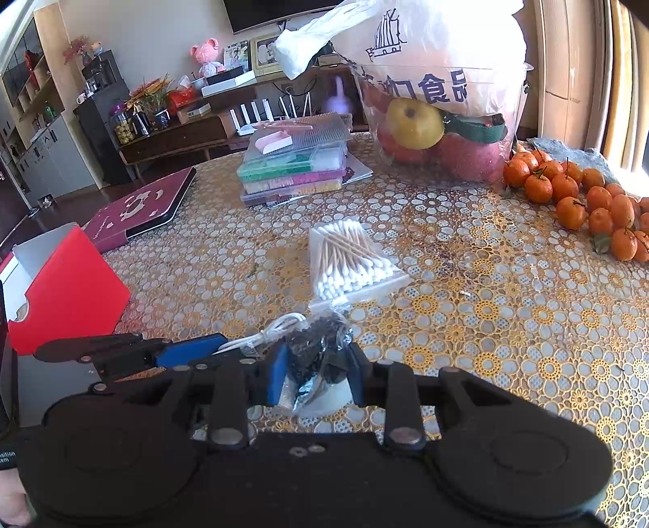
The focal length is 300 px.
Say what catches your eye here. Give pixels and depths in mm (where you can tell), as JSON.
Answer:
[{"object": "maroon flat case", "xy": [140, 207], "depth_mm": 436}, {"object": "gold floral lace tablecloth", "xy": [507, 308]}, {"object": "red box", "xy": [67, 293], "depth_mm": 211}]

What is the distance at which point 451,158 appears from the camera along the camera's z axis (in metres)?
0.311

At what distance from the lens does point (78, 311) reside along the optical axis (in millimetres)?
222

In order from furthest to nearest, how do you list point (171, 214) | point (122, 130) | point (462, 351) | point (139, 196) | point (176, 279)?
point (122, 130) > point (139, 196) > point (171, 214) > point (176, 279) > point (462, 351)

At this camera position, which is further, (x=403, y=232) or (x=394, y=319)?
(x=403, y=232)

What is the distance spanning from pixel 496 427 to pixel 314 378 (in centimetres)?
9.3

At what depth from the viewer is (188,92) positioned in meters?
1.661

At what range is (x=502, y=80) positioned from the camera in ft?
0.727

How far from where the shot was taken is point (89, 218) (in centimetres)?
197.8

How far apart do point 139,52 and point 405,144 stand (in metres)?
2.570

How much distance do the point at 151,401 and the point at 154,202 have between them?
445mm

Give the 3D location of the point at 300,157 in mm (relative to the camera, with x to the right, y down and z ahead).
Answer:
(-28, -127, 347)

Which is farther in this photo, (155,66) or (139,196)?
(155,66)

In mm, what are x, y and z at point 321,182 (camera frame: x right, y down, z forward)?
(-4, -98, 356)

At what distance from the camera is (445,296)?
8.79 inches

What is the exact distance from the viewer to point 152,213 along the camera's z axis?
40.0cm

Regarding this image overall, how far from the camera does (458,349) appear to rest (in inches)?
7.44

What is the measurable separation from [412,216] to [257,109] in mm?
1742
